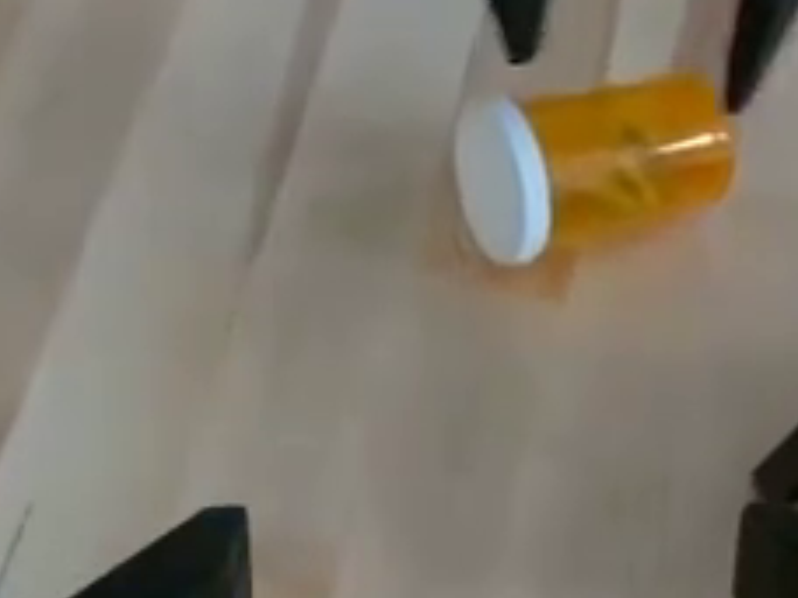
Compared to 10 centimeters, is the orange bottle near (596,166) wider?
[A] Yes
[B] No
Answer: [B]
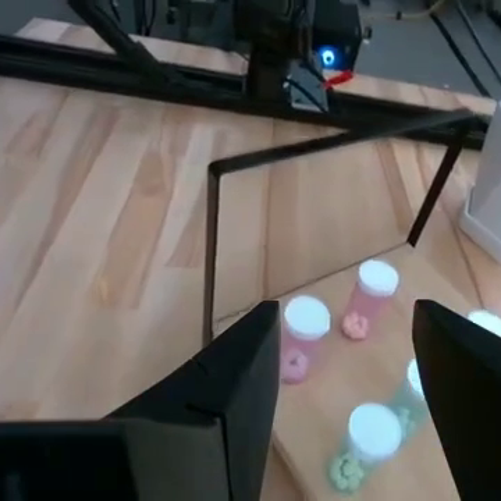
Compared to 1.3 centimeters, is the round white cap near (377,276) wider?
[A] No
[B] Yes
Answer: [B]
